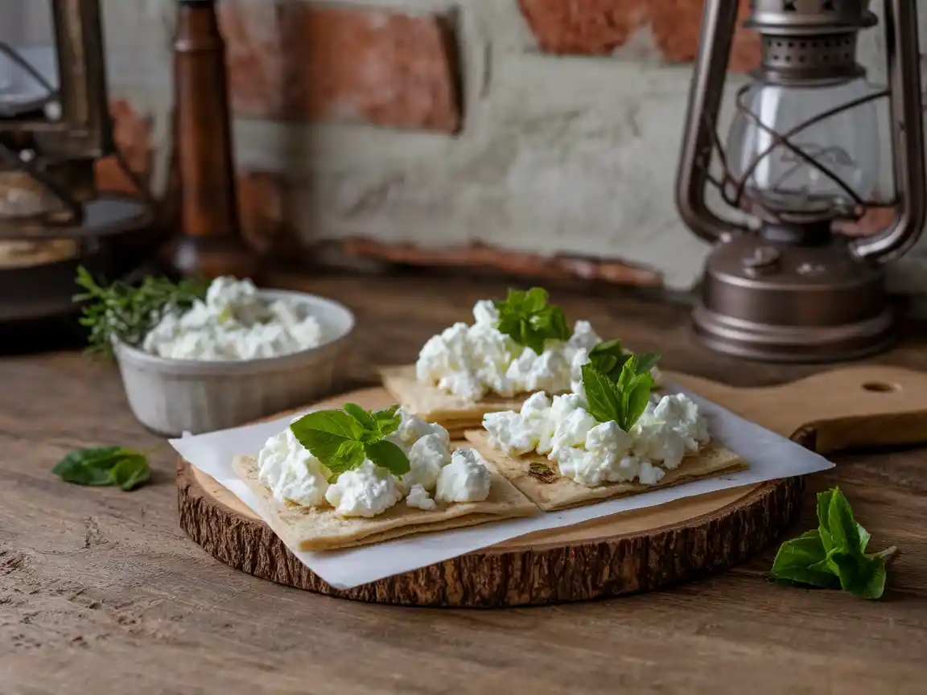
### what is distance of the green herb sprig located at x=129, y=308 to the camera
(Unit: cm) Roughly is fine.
86 centimeters.

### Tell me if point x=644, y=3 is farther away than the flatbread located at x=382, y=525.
Yes.

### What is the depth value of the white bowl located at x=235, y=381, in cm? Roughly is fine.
81 centimeters.

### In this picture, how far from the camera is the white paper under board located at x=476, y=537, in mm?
692 millimeters.

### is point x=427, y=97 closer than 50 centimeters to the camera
No.

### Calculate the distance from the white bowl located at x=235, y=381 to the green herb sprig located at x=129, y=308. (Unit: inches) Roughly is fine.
3 inches.

